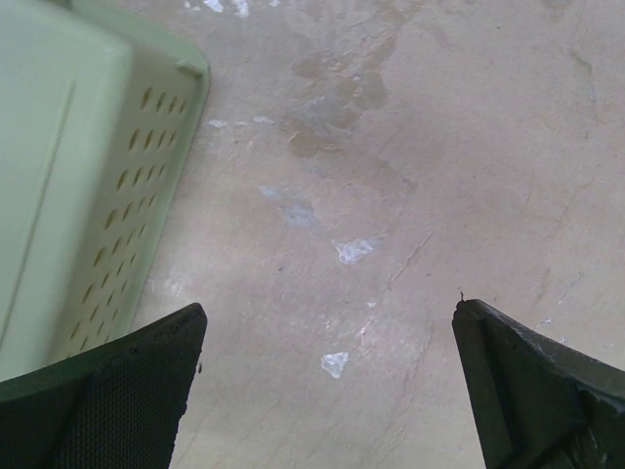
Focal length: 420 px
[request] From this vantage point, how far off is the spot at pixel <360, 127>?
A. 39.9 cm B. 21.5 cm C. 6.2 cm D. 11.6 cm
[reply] B. 21.5 cm
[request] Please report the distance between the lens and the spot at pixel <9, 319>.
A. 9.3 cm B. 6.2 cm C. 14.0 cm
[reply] C. 14.0 cm
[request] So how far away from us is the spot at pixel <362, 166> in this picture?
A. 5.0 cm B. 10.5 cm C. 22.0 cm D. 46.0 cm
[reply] C. 22.0 cm
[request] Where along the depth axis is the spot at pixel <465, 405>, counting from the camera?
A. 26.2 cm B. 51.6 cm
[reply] A. 26.2 cm
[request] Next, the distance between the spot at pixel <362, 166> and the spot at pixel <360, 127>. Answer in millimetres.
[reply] 20 mm
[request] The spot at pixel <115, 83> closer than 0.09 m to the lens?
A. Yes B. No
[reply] B. No
